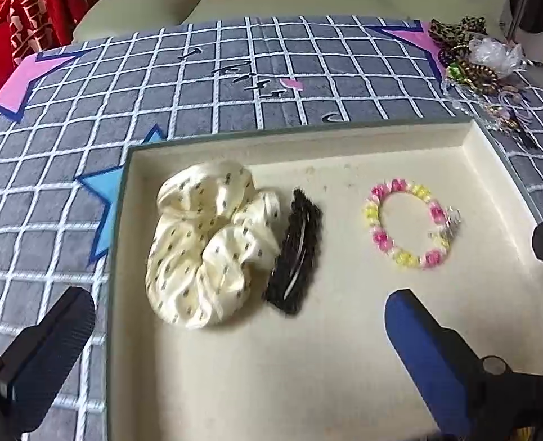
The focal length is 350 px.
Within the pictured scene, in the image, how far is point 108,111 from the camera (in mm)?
306

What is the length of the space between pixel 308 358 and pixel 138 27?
0.657m

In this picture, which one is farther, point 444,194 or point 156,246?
point 444,194

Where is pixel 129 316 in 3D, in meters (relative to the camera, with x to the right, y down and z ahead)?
(-0.080, 0.057, 0.183)

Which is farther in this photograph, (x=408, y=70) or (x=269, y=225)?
(x=408, y=70)

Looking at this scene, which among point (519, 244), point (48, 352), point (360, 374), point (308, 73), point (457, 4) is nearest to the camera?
point (48, 352)

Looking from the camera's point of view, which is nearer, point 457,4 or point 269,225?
point 269,225

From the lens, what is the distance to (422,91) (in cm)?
33.1

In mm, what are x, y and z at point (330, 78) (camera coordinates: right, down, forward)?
(64, -147, 338)

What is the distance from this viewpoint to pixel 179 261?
7.52 inches

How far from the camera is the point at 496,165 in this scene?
0.243 m

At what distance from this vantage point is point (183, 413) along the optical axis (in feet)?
0.543

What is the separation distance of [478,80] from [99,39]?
19.94 inches

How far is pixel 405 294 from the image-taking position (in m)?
0.106

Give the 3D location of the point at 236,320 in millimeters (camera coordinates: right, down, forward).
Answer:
(-19, 59, 196)

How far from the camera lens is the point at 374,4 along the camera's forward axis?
2.322 feet

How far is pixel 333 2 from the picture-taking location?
699 mm

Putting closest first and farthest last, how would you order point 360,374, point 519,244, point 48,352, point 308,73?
point 48,352 → point 360,374 → point 519,244 → point 308,73

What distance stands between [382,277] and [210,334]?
0.365 feet

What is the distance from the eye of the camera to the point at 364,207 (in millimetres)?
242

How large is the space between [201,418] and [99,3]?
813 millimetres

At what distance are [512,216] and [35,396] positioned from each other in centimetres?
30.5

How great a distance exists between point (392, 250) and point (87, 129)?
0.286 meters
